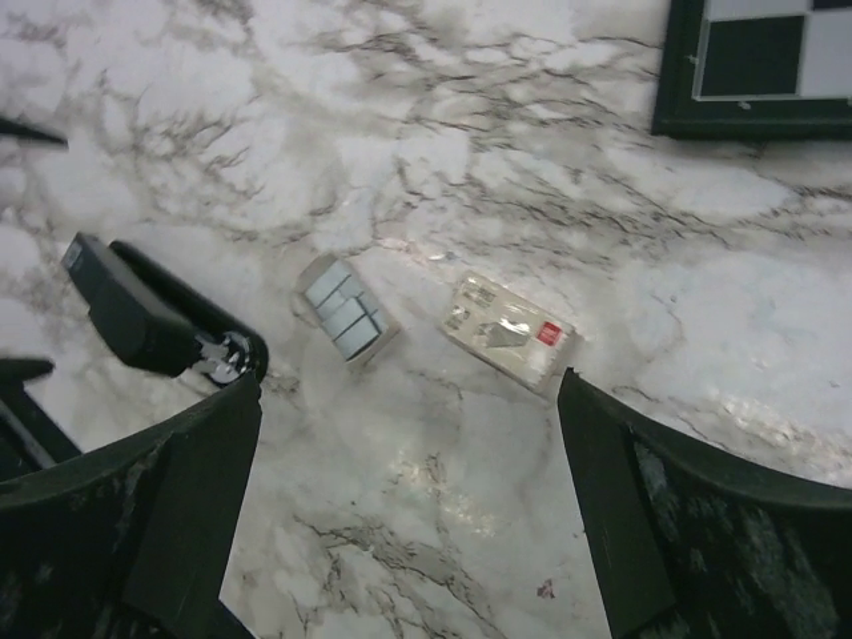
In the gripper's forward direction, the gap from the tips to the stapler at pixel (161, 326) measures 0.07 m.
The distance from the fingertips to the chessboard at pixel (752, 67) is 0.19 m.
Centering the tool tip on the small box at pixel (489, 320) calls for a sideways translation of 0.03 m to the right.
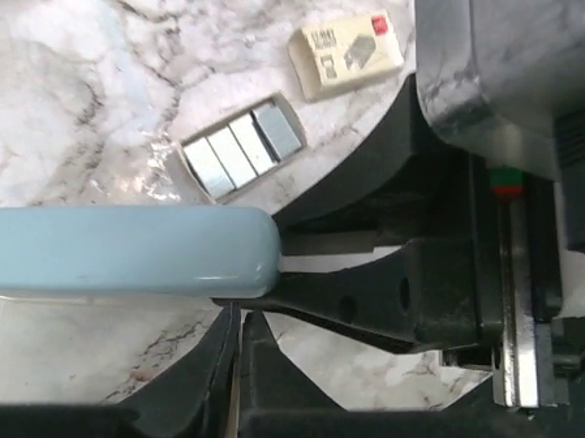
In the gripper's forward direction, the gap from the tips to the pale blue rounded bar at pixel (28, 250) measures 0.02 m.
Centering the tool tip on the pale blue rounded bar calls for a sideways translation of 0.07 m to the left.
